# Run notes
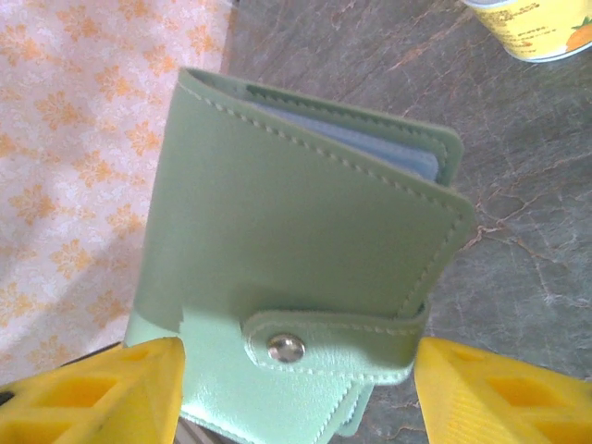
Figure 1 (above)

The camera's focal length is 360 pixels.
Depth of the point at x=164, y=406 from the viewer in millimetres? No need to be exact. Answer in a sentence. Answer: From the viewpoint of this photo, the point at x=164, y=406 is 81 mm away.
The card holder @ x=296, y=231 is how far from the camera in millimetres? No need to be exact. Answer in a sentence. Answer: In camera coordinates, the card holder @ x=296, y=231 has a depth of 87 mm.
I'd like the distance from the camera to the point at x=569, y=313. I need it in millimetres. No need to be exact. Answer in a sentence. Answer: Looking through the camera, the point at x=569, y=313 is about 183 mm away.
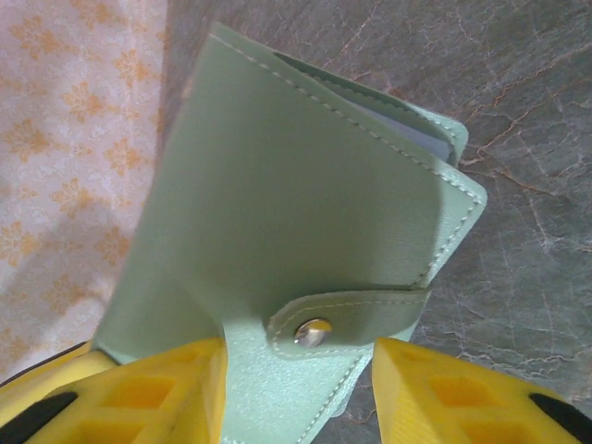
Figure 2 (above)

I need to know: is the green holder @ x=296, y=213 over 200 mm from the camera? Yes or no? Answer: no
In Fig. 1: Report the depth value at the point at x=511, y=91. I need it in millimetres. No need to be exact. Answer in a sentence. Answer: Seen from the camera, the point at x=511, y=91 lies at a depth of 228 mm.
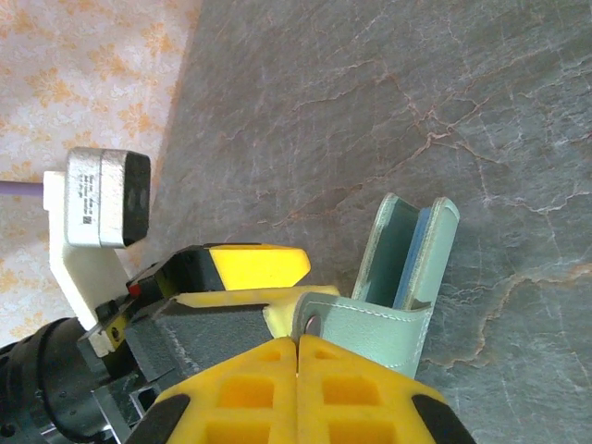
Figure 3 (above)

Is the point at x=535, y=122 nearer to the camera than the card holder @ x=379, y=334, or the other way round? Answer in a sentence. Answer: Comparing the card holder @ x=379, y=334 with the point at x=535, y=122, the nearer to the camera is the card holder @ x=379, y=334.
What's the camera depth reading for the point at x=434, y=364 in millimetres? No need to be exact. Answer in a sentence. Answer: The point at x=434, y=364 lies at roughly 186 mm from the camera.
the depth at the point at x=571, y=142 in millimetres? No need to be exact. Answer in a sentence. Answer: The point at x=571, y=142 appears at a camera distance of 161 mm.
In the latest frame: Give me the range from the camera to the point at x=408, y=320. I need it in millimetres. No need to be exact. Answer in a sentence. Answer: The range from the camera to the point at x=408, y=320 is 127 mm.
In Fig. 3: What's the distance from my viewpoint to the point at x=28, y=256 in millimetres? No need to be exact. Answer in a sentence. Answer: The camera sees the point at x=28, y=256 at a depth of 521 mm.
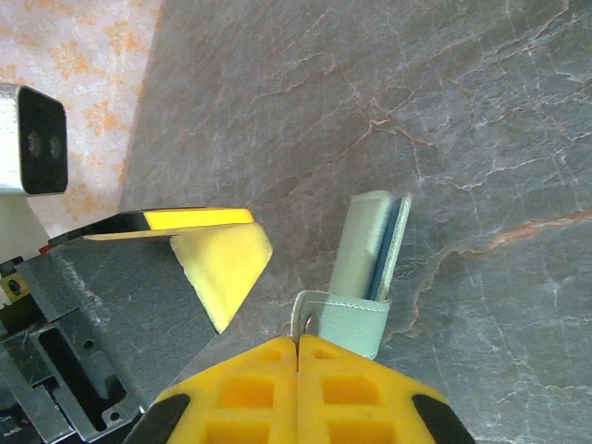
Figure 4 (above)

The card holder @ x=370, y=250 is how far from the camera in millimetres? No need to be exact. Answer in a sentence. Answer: From the lens, the card holder @ x=370, y=250 is about 138 mm away.
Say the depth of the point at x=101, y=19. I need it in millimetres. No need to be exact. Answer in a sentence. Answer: From the lens, the point at x=101, y=19 is about 580 mm away.
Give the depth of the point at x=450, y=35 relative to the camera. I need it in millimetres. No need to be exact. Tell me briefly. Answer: The point at x=450, y=35 sits 198 mm from the camera.
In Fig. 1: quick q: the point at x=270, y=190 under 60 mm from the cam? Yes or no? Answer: no
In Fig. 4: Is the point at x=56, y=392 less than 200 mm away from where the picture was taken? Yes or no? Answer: yes
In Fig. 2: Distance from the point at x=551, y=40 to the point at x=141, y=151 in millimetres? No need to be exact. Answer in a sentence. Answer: The vector from the point at x=141, y=151 to the point at x=551, y=40 has a length of 567 mm.
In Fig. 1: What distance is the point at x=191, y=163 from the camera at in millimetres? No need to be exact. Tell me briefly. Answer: The point at x=191, y=163 sits 86 mm from the camera.
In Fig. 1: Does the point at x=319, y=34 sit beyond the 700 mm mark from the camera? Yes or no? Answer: no
